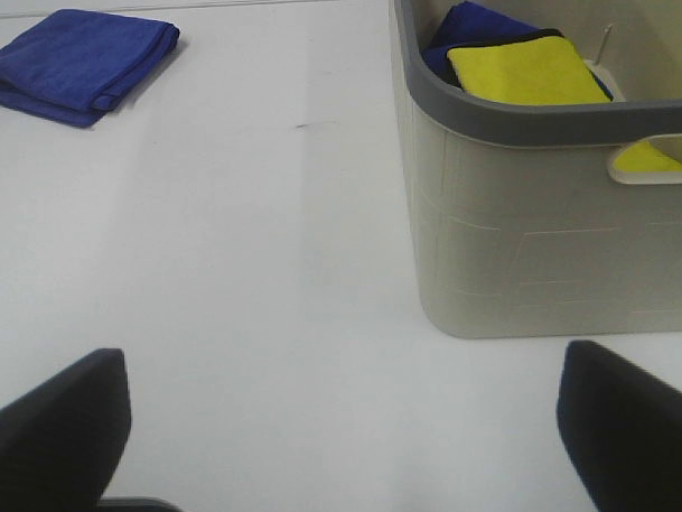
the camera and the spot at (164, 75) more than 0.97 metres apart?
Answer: no
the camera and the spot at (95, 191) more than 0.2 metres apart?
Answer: yes
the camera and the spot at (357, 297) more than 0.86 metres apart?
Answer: no
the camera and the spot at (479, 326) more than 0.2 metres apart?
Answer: yes
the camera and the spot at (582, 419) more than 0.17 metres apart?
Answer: no
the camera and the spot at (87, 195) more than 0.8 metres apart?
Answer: no
